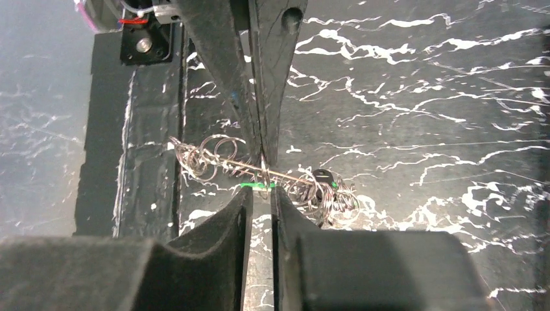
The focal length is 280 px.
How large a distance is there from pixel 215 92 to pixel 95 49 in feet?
0.61

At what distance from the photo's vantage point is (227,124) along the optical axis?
13.33 inches

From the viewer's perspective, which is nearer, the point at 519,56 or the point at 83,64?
the point at 519,56

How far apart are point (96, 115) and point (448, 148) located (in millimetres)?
425

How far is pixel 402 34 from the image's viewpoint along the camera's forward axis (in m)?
0.35

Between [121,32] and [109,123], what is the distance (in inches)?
5.27

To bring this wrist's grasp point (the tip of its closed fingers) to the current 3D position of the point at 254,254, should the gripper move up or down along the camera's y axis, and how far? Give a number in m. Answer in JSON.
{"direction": "down", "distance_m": 0.085}

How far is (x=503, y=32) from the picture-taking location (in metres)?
0.34

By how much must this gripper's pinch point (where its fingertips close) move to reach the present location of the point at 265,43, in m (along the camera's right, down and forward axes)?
(0.004, -0.062, -0.042)

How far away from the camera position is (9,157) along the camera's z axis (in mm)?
355

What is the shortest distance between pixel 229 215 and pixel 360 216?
0.23m

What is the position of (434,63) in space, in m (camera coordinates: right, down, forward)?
(0.192, -0.115, 0.335)

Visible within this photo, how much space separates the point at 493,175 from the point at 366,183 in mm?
135

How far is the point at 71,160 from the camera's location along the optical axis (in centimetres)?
34.5

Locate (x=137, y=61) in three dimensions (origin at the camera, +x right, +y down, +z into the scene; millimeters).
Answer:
(-182, -128, 368)

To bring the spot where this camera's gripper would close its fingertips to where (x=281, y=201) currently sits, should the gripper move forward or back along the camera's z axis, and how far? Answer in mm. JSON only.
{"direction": "back", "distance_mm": 34}

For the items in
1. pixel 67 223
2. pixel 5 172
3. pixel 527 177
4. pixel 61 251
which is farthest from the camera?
pixel 5 172

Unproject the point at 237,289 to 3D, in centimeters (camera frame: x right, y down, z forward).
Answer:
(-1.4, 4.9, 10.5)

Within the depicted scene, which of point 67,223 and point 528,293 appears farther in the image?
point 67,223

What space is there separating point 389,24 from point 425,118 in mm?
131

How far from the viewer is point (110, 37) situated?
15.17 inches

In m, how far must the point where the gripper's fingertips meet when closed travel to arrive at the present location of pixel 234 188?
0.17

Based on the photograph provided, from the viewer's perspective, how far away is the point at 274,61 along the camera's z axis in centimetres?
11.4

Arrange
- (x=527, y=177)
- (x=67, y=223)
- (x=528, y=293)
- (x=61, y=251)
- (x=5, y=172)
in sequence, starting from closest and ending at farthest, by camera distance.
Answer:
(x=61, y=251) < (x=528, y=293) < (x=527, y=177) < (x=67, y=223) < (x=5, y=172)

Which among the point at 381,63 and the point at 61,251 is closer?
the point at 61,251

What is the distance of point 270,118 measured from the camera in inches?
5.24

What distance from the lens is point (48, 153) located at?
35.0 cm
